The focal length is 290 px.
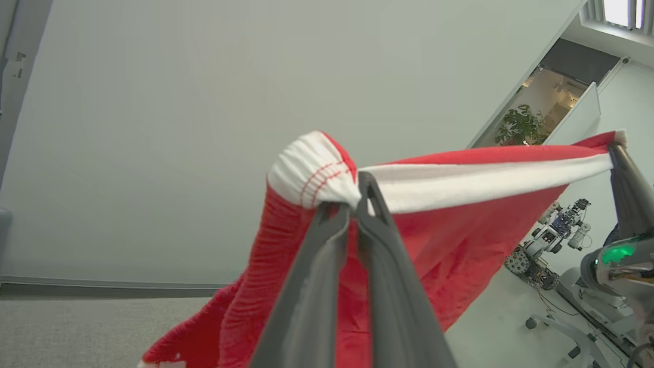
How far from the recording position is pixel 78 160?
445mm

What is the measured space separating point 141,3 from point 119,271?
50.2 centimetres

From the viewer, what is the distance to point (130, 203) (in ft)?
1.718

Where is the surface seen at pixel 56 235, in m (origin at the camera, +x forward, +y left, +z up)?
(0.502, 0.456, -0.088)

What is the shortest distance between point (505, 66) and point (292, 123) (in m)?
0.593

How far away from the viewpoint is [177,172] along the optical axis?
0.524 meters

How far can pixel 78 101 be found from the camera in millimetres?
398

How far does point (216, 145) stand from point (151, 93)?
12.9 cm

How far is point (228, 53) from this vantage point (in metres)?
0.439

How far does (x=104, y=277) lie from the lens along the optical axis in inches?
23.28

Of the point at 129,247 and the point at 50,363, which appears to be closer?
the point at 50,363

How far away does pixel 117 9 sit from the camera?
354mm

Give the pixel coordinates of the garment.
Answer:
(455,234)

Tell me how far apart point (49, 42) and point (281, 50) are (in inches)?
11.73

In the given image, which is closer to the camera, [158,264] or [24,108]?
[24,108]

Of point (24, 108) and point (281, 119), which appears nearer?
point (24, 108)

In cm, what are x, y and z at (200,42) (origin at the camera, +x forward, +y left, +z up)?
(41.5, 18.2, 20.5)

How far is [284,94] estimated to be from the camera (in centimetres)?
51.8
